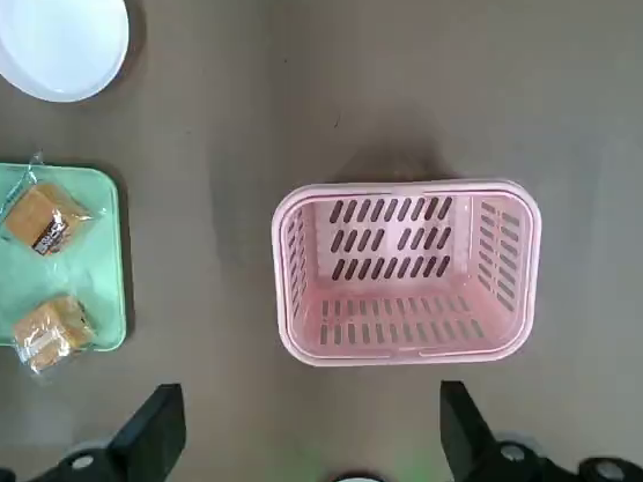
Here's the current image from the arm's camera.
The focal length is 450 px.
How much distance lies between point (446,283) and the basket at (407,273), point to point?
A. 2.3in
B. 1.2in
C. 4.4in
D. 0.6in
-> A
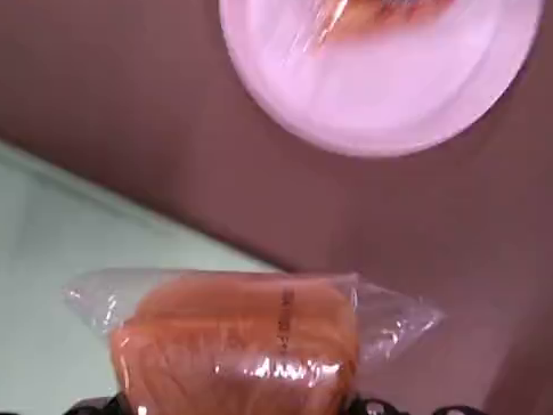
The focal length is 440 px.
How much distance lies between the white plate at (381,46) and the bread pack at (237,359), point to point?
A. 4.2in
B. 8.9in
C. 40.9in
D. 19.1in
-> B
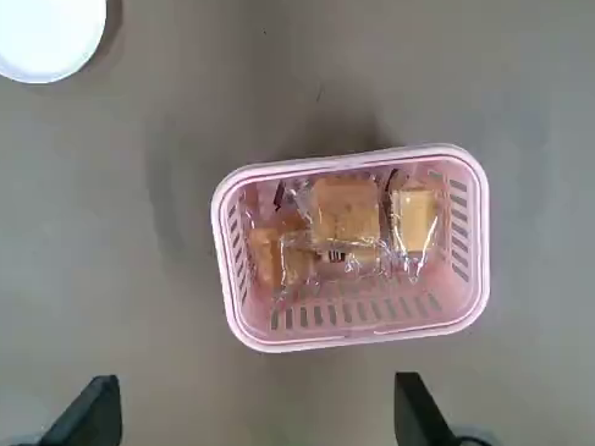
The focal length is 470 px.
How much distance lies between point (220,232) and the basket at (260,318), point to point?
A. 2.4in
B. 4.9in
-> B
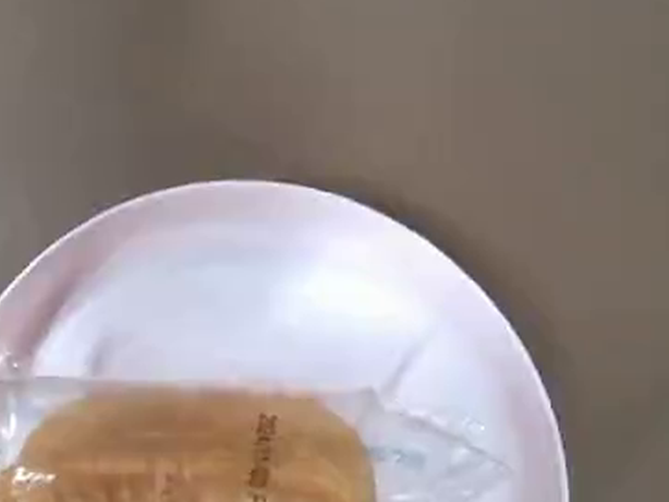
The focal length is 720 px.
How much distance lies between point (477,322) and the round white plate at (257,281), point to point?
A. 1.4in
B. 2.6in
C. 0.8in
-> B
